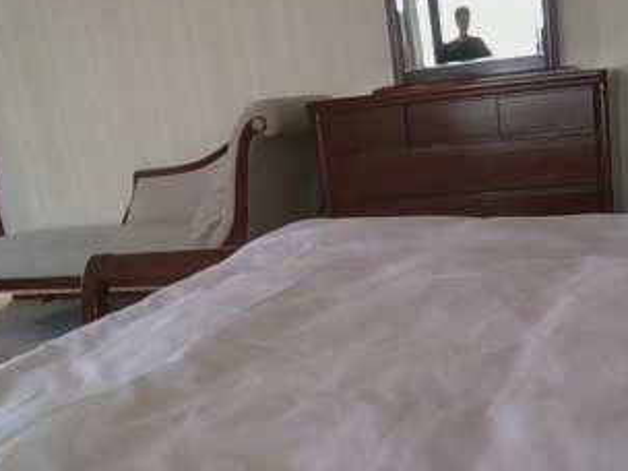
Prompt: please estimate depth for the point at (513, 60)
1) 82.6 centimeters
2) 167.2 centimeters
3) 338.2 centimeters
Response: 3) 338.2 centimeters

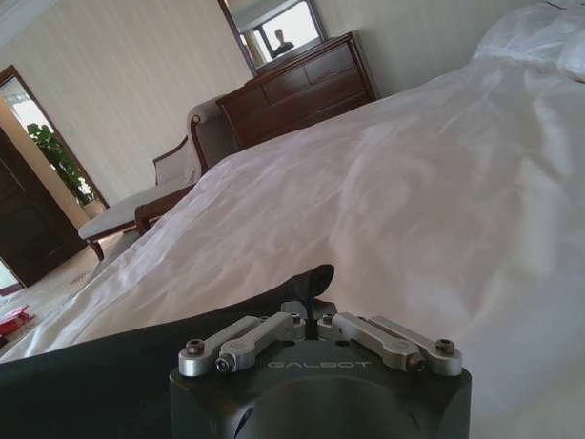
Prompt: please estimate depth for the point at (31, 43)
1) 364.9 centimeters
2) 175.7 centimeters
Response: 1) 364.9 centimeters

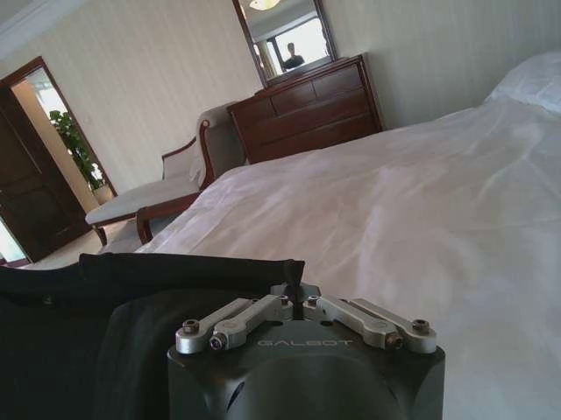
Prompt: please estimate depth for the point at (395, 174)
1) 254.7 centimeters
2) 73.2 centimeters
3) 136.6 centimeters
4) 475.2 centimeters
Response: 2) 73.2 centimeters

